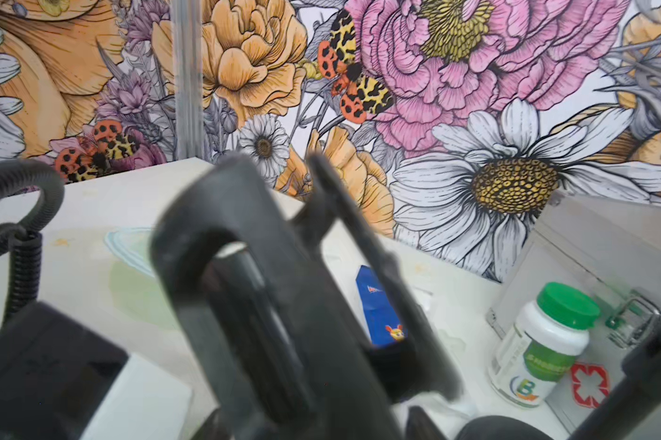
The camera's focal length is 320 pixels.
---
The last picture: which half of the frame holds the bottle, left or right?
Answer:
right
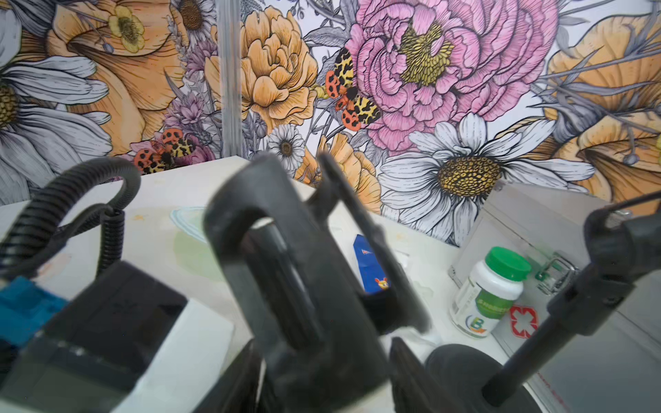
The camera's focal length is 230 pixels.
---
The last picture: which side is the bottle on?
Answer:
right
